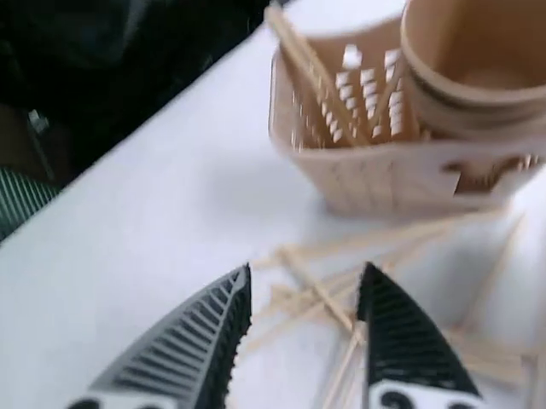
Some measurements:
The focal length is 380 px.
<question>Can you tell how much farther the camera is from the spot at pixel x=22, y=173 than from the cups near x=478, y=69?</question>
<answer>That's about 82.5 centimetres.</answer>
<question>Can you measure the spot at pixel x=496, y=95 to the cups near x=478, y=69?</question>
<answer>Roughly 8.4 centimetres.</answer>
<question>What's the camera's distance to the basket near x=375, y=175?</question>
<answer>Roughly 22.0 centimetres from the viewpoint.</answer>
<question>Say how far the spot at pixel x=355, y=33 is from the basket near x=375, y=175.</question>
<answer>Roughly 7.8 centimetres.</answer>
